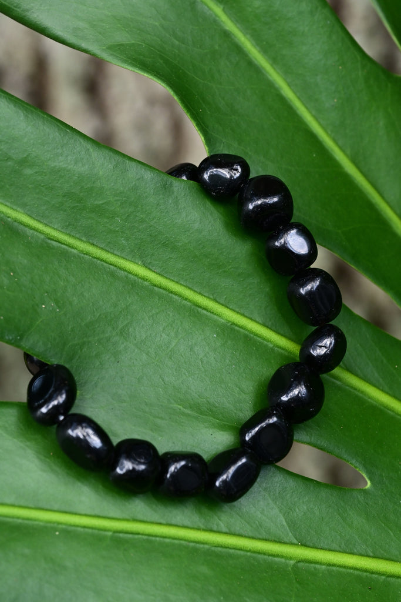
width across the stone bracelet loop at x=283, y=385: 58 millimetres
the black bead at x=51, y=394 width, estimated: 11 millimetres
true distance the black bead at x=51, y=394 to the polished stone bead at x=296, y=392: 45 millimetres
